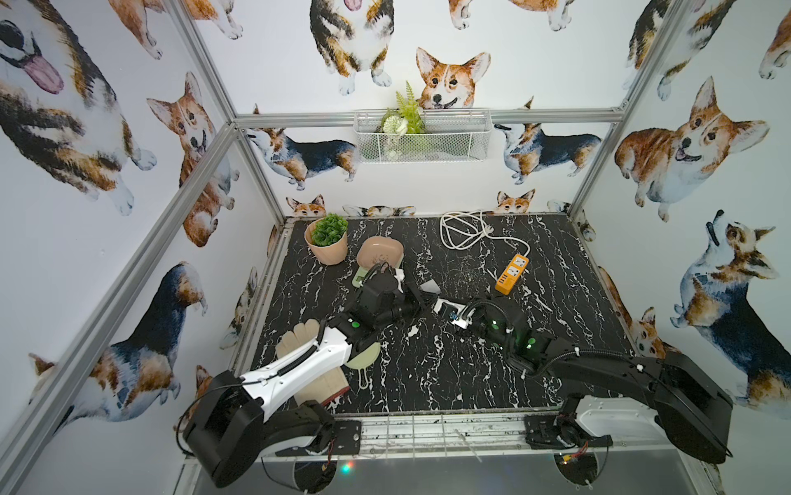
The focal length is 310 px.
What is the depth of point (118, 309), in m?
0.540
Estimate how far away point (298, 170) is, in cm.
110.3
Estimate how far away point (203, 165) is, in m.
0.792
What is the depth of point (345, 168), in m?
1.106
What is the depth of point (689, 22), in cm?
74.5
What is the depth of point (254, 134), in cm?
99.2
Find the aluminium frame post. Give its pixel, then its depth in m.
(670, 11), 0.759 m
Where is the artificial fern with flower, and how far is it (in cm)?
(403, 122), 83.2 cm
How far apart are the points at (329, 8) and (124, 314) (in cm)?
78.9
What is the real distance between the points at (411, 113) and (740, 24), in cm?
75.4
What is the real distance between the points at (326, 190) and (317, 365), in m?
0.799
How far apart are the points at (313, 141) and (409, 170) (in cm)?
33.8
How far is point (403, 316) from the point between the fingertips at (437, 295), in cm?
12.9
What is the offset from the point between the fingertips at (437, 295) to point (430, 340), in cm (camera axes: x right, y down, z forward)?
-1.0, 15.6, 13.3
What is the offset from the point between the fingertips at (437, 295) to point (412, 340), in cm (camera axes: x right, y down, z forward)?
-6.4, 15.5, 13.7
